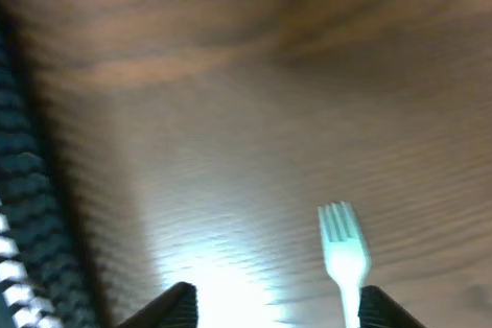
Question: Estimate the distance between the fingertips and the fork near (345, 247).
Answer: 14.4 cm.

